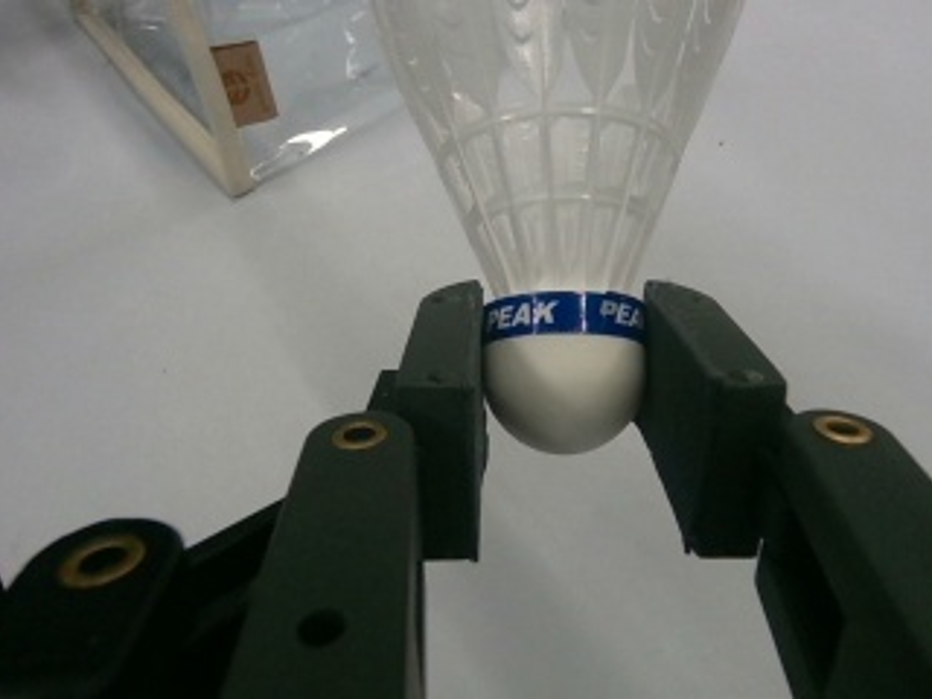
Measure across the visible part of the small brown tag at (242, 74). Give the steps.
Physical size ≈ 2.8 cm
Endpoints: (234, 44), (255, 120)
Size in the image = √((255 - 234)² + (120 - 44)²) = 79 px
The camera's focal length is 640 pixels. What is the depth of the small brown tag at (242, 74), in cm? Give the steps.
Depth = focal length × physical size / size in the image = 640 × 2.8 / 79 = 22.7 cm
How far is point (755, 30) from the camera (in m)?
0.31
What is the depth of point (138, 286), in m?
0.24
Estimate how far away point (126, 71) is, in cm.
32.3
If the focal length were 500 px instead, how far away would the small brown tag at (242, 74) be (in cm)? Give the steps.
Depth = focal length × physical size / size in the image = 500 × 2.8 / 79 = 17.7 cm
